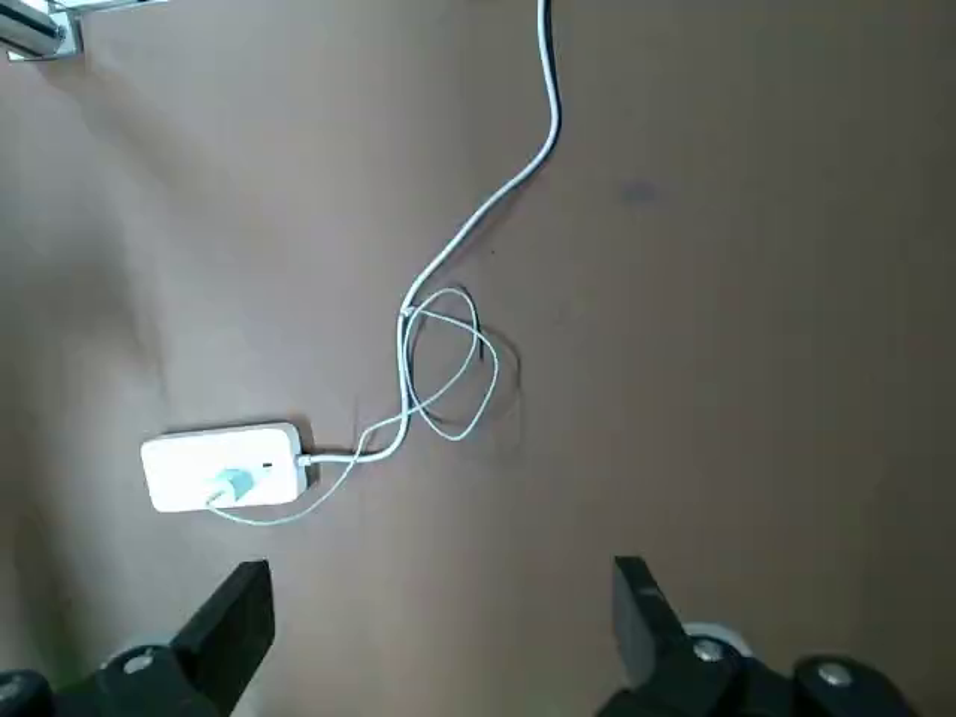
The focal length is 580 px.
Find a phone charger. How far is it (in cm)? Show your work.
Location: (244, 466)
Opposite edges: (220, 428), (228, 507)
Apparent span = √((228 - 220)² + (507 - 428)²) = 79 px
Physical span ≈ 9.1 cm
Distance = focal length · physical span / apparent span = 580 · 9.1 / 79 = 66.8 cm
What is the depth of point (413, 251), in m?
0.624
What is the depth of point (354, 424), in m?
0.663
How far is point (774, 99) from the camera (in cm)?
56.3
